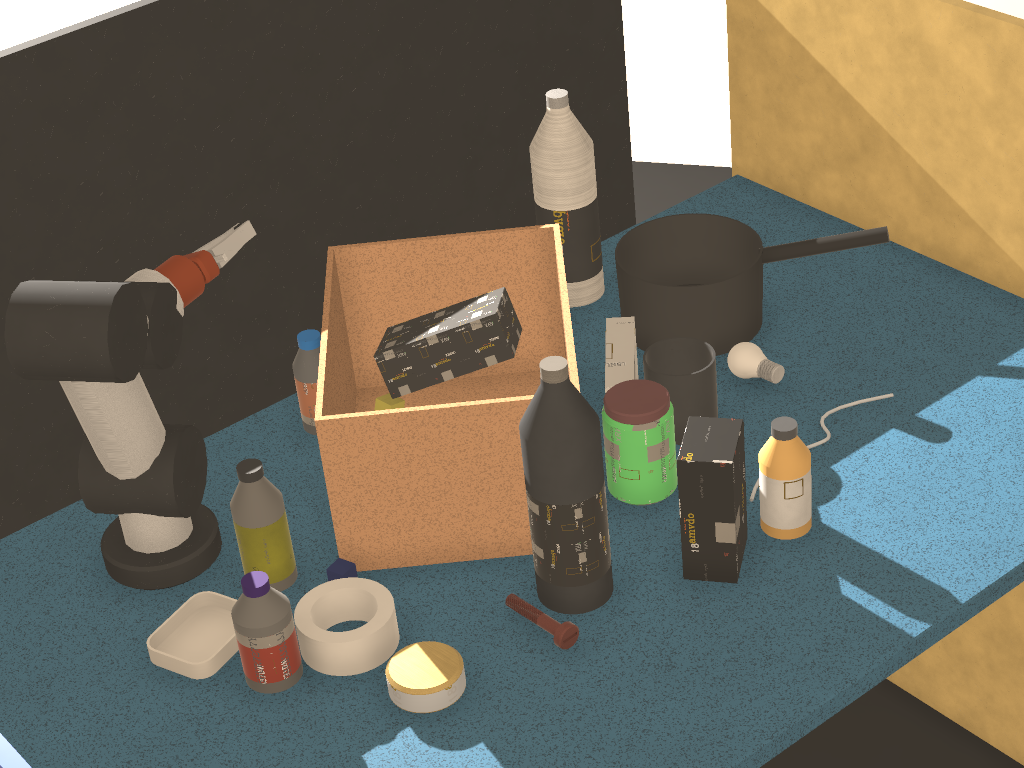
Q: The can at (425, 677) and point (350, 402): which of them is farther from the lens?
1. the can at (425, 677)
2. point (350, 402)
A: 2
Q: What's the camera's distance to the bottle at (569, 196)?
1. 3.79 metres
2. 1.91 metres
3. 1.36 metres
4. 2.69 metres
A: 4
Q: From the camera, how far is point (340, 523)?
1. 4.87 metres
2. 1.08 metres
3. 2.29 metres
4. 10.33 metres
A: 3
